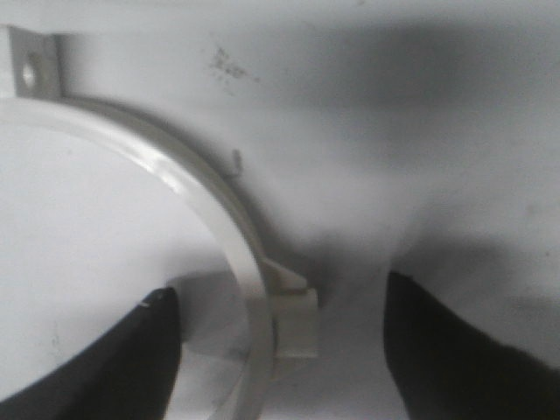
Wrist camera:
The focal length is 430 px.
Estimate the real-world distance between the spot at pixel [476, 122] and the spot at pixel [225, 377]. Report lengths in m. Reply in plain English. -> Straight line: 0.108 m.
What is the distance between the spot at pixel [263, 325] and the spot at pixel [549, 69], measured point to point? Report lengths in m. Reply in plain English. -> 0.105 m or so.
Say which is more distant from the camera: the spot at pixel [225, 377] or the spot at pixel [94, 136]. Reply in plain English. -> The spot at pixel [225, 377] is deeper.
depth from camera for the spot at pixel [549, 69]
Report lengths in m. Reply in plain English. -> Its depth is about 0.120 m.
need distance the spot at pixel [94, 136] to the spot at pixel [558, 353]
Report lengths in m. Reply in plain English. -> Just about 0.152 m.
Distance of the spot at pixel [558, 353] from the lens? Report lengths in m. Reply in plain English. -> That's 0.138 m.
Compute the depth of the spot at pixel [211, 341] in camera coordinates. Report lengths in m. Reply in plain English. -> Its depth is about 0.135 m.
